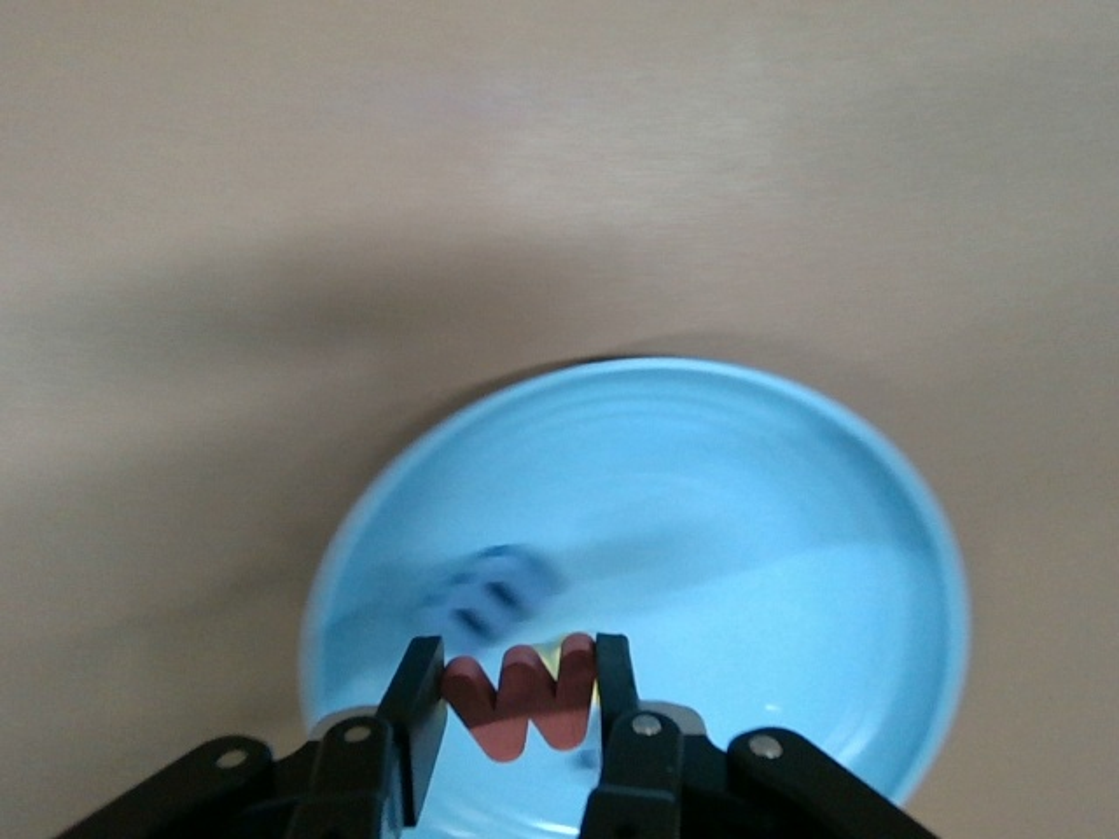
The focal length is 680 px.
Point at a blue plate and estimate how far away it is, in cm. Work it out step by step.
Pixel: (712, 514)
Edge pixels: (347, 520), (966, 603)
Apparent span = √((966 − 347)² + (603 − 520)²) = 625 px
Physical span ≈ 18.4 cm
Depth = focal length × physical span ÷ apparent span = 680 × 18.4 ÷ 625 = 20.0 cm
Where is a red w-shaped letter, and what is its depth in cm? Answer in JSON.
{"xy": [556, 703], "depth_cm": 14.6}
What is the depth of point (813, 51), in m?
0.186
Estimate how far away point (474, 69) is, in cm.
18.2
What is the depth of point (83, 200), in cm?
18.3
